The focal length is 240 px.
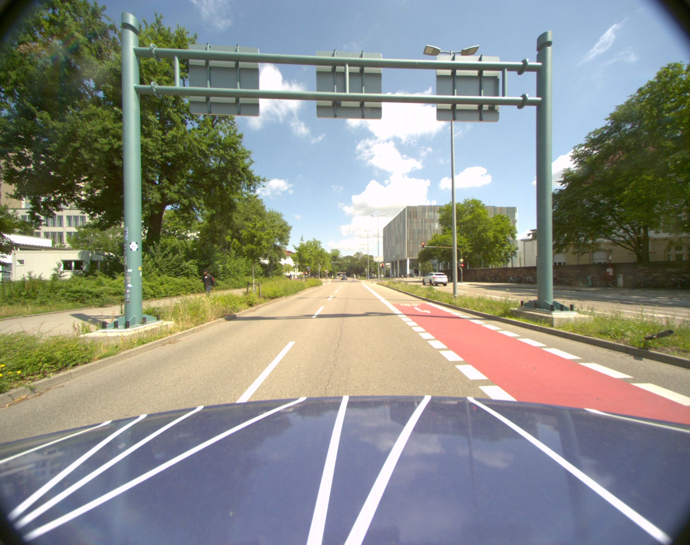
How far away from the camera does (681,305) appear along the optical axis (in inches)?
505

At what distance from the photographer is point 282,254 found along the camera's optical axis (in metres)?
35.8

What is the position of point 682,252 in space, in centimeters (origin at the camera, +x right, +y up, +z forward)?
(4369, 291, 3146)

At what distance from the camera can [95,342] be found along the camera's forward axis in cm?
522

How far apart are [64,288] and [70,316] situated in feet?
8.28

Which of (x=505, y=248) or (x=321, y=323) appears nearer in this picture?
(x=321, y=323)

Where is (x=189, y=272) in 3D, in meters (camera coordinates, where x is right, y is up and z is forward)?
(-10.89, 0.15, 16.77)

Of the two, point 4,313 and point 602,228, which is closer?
point 4,313

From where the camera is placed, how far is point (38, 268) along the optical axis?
2414 cm

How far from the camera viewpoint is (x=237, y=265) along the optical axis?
989 inches

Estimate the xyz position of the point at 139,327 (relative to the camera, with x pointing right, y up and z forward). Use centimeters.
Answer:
(-510, -130, 596)

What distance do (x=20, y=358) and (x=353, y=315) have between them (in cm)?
795

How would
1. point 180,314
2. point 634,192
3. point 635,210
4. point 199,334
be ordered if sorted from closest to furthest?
point 199,334
point 180,314
point 634,192
point 635,210

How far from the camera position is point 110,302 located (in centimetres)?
1043

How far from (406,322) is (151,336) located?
6984 millimetres

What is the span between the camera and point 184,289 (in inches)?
620

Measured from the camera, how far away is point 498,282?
36164mm

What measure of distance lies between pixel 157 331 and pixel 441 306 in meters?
9.91

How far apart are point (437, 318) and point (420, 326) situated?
1369 millimetres

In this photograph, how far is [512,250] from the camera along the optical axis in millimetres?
44764

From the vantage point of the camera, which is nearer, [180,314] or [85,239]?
[180,314]

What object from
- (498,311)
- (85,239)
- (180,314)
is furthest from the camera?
(85,239)

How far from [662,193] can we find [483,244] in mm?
23645
